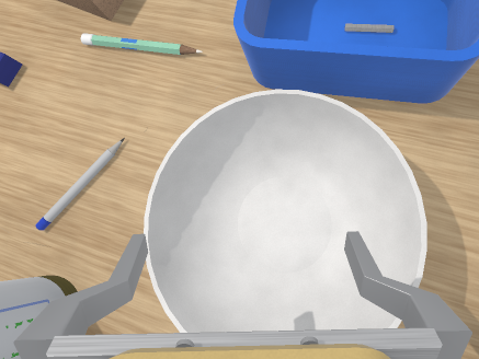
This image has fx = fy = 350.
Prompt: Relative to the gripper, is the pen near (78,187) on the left? Return a boolean.
Response: True

Prompt: Give me the in-plane correction for aiming the gripper at the pencil near (137,44). Round it.
Response: Left: 10 centimetres, up: 4 centimetres.

Prompt: From the wrist cam's point of view, where is the driver bit relative to the gripper's aim, horizontally and vertically? Round it.
Response: Right: 10 centimetres, up: 6 centimetres.

Prompt: what's the forward distance to the driver bit from the fingertips along the approach axis
Round it.
Response: Around 18 centimetres.

Prompt: Along the tool's pointing axis, how far past the tip is the pen near (78,187)? Round it.
Response: Around 13 centimetres.

Prompt: Give the straight-line distance between the bowl near (280,217) and the tool tip. Round it.
Response: Around 11 centimetres.

